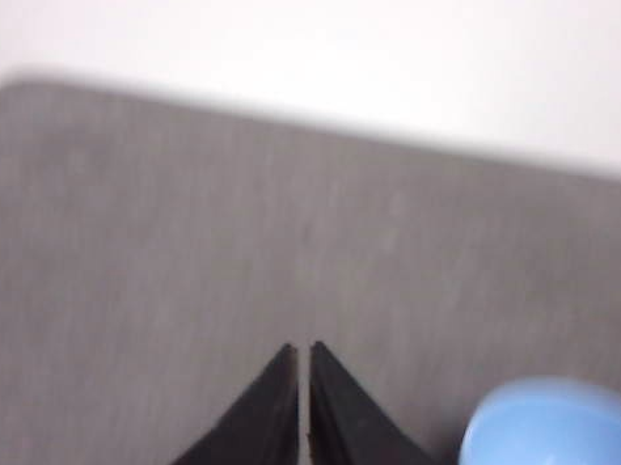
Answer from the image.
gripper tip distance to the blue bowl at x=590, y=460: 0.26m
